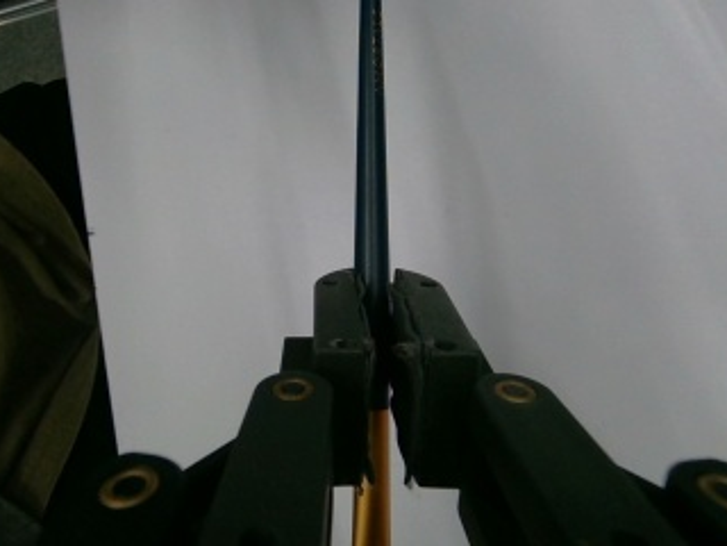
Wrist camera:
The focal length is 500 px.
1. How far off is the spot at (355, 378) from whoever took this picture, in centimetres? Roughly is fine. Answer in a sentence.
The distance between the lens and the spot at (355, 378) is 7 cm.
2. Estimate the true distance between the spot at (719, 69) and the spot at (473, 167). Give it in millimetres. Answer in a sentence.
The vector from the spot at (719, 69) to the spot at (473, 167) has a length of 111 mm.
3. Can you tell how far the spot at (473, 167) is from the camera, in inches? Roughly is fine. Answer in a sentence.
Measured from the camera, the spot at (473, 167) is 8 in away.
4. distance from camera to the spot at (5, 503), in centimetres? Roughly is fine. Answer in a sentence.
Relative to the camera, the spot at (5, 503) sits at a depth of 26 cm.
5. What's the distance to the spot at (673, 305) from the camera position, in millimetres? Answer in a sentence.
The spot at (673, 305) appears at a camera distance of 196 mm.
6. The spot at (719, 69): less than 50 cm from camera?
Yes
